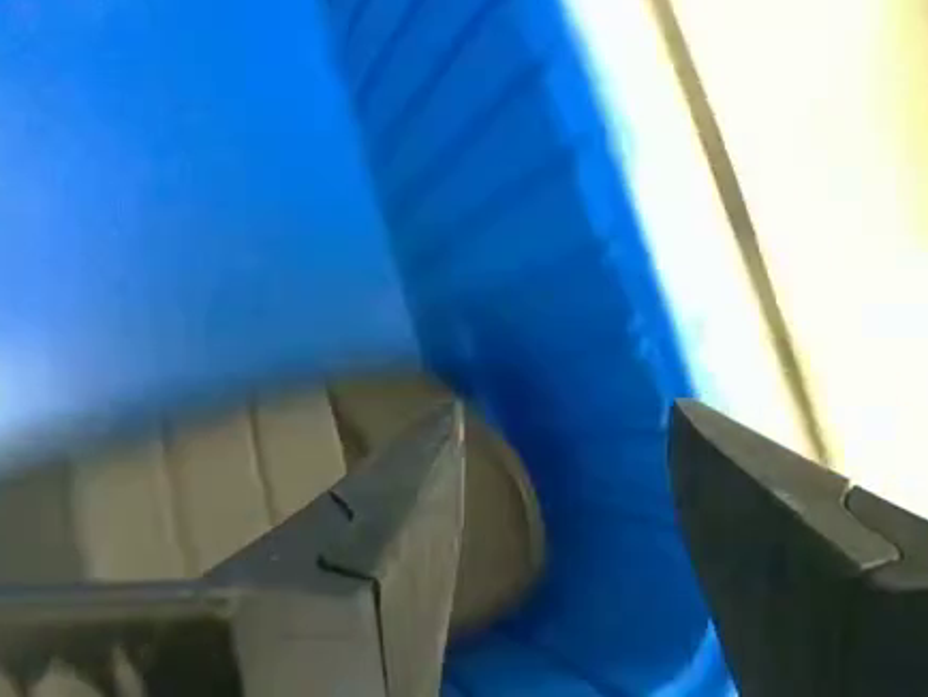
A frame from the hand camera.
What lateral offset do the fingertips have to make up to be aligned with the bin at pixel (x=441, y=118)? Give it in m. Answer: left 0.043
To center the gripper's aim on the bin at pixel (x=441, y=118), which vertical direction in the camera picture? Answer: up
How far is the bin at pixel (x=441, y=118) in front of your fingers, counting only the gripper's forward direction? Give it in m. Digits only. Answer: 0.217
